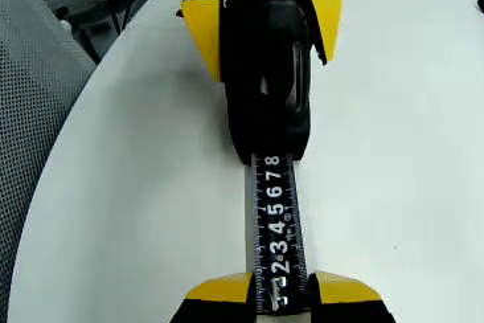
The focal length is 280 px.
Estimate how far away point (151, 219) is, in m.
0.142
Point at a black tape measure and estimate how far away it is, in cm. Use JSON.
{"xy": [281, 273], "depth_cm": 11.8}
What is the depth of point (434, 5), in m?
0.334
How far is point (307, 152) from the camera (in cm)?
16.9
